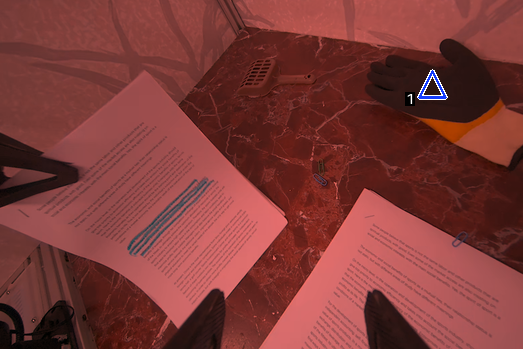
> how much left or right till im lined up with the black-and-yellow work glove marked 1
Roughly 198 mm right.
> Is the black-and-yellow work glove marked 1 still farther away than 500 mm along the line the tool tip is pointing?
nope
